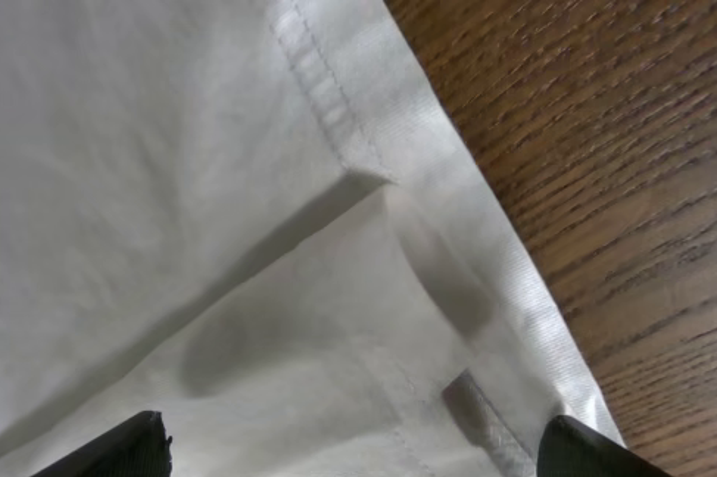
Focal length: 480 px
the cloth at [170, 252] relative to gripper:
left 4 cm; up 3 cm; forward 3 cm
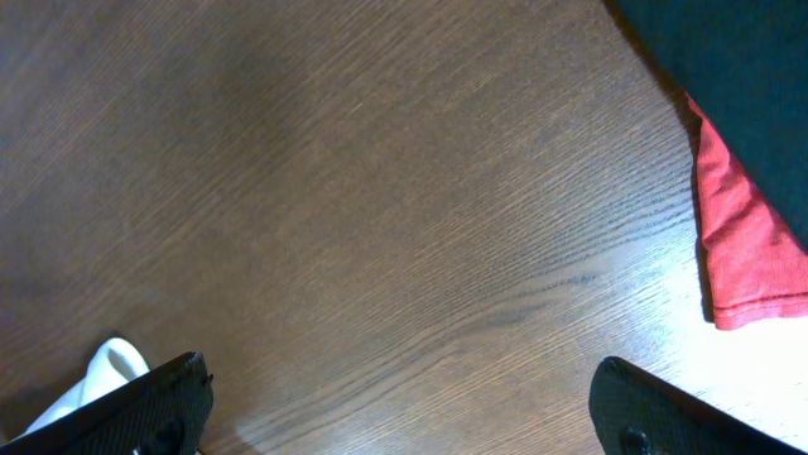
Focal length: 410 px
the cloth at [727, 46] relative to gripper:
right 16 cm; up 7 cm; forward 15 cm
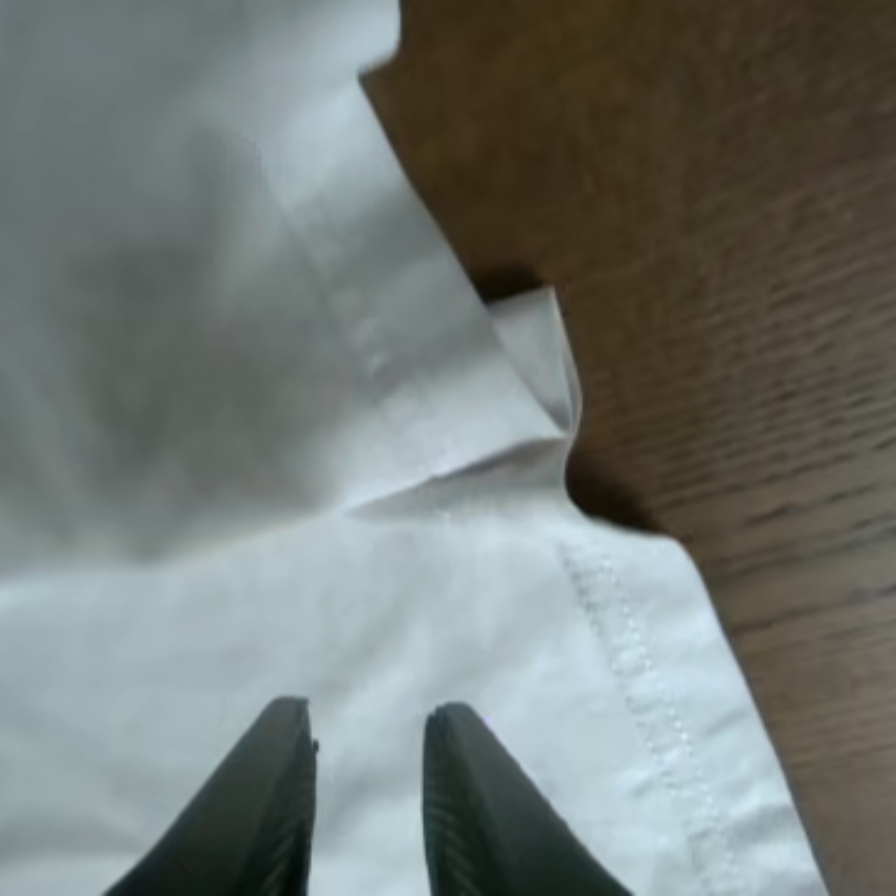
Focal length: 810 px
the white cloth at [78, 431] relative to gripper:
left 6 cm; up 1 cm; forward 7 cm
